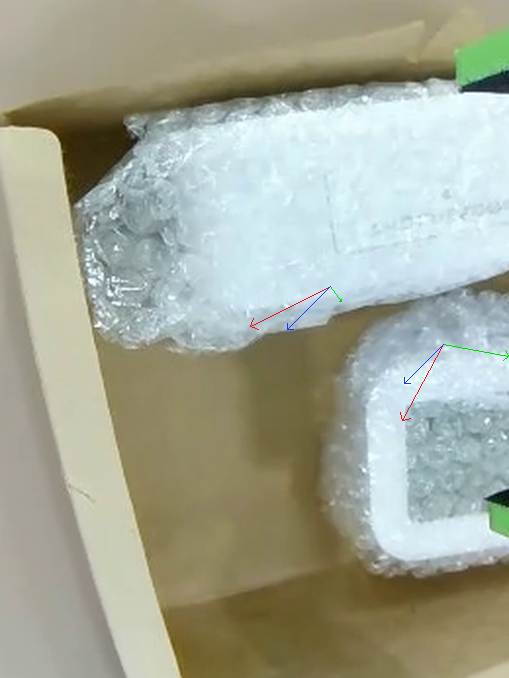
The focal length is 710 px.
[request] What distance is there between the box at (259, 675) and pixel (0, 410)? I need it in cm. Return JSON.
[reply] {"estimate_cm": 12.7}
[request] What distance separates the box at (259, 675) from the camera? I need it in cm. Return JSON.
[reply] {"estimate_cm": 22.5}
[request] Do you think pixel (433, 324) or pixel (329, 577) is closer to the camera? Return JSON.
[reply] {"estimate": "pixel (433, 324)"}
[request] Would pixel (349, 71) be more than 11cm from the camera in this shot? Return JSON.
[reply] {"estimate": true}
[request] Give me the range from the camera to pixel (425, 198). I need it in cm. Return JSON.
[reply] {"estimate_cm": 17.8}
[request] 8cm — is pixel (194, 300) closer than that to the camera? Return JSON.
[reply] {"estimate": false}
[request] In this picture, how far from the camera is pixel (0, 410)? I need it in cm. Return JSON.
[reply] {"estimate_cm": 24.0}
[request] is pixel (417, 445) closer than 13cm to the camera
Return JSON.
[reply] {"estimate": false}
